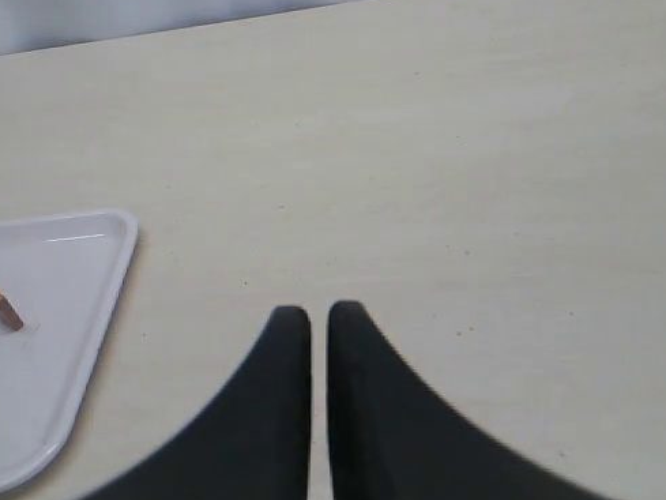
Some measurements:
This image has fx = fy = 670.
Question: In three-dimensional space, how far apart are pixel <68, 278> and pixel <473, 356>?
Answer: 24.5 cm

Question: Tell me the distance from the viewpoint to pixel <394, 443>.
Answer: 7.3 cm

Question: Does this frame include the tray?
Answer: Yes

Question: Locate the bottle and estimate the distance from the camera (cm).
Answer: Not in the image

